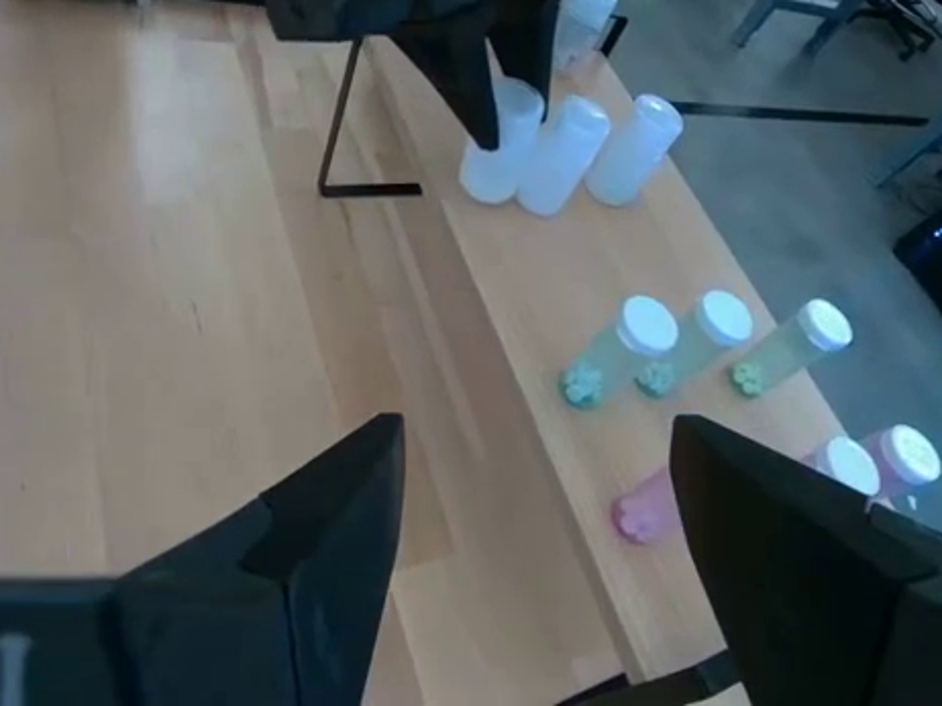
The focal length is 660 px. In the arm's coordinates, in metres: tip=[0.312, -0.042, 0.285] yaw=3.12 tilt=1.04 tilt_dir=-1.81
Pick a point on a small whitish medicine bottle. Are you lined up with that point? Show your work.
Small whitish medicine bottle: at (641, 335)
Where the gripper would land if lowered vertically: (293, 702)
Error right in the picture: about 0.095 m
Error up in the picture: about 0.111 m
Picture right, in the arm's axes = (cos(yaw), sin(yaw)) = (cos(3.12), sin(3.12)) = (-1.000, 0.022)
Picture up, in the arm's axes = (-sin(yaw), cos(yaw)) = (-0.022, -1.000)
Move = error right * picture right + error up * picture up = 0.095 * (-1.000, 0.022) + 0.111 * (-0.022, -1.000) = (-0.097, -0.109) m
New position = tip + move = (0.312, -0.042) + (-0.097, -0.109) = (0.215, -0.151) m
Length of the move = sqrt((-0.097)^2 + (-0.109)^2) = 0.146 m
Lined up (within 0.02 m)? 0.146 >= 0.02, so no
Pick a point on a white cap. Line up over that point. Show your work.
White cap: at (722, 311)
Where the gripper would land if lowered vertically: (293, 702)
Error right in the picture: about 0.142 m
Error up in the picture: about 0.136 m
Picture right, in the arm's axes = (cos(yaw), sin(yaw)) = (cos(3.12), sin(3.12)) = (-1.000, 0.022)
Picture up, in the arm's axes = (-sin(yaw), cos(yaw)) = (-0.022, -1.000)
Move = error right * picture right + error up * picture up = 0.142 * (-1.000, 0.022) + 0.136 * (-0.022, -1.000) = (-0.145, -0.133) m
New position = tip + move = (0.312, -0.042) + (-0.145, -0.133) = (0.167, -0.175) m
Length of the move = sqrt((-0.145)^2 + (-0.133)^2) = 0.197 m
Lined up already (within 0.02 m)? 0.197 >= 0.02, so no
